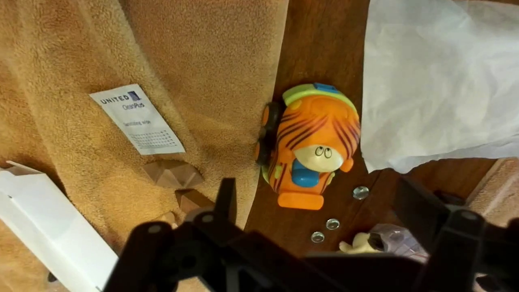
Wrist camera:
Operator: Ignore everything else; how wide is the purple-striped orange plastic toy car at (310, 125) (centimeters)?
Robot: 9.9
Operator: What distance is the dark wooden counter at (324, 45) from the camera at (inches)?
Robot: 10.7
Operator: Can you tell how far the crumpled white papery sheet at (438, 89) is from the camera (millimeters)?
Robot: 291
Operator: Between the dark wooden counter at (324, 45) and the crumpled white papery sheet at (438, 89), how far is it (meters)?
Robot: 0.122
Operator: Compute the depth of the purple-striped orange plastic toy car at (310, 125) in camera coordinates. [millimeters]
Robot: 255
